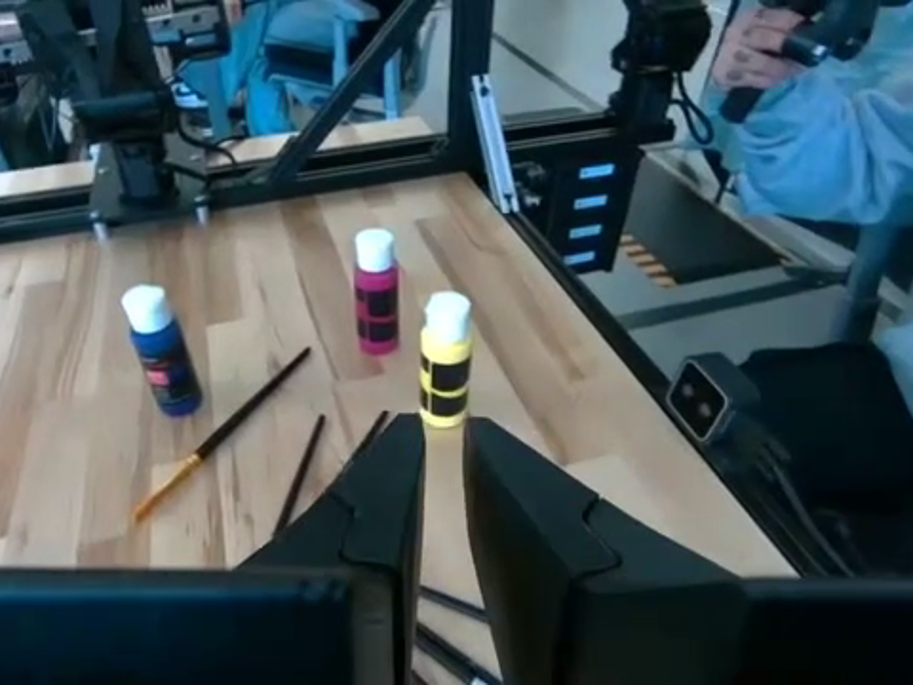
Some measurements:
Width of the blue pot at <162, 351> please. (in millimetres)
30
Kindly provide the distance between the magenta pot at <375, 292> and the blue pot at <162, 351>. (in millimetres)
154
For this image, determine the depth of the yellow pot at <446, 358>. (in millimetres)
391
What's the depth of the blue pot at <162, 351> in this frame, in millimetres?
409
